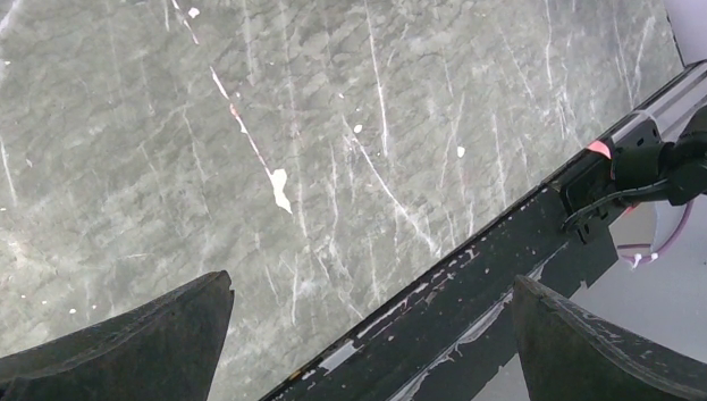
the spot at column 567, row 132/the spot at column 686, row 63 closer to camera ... The spot at column 567, row 132
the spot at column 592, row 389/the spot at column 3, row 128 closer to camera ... The spot at column 592, row 389
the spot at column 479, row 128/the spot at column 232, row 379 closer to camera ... The spot at column 232, row 379
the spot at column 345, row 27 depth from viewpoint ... 40 cm
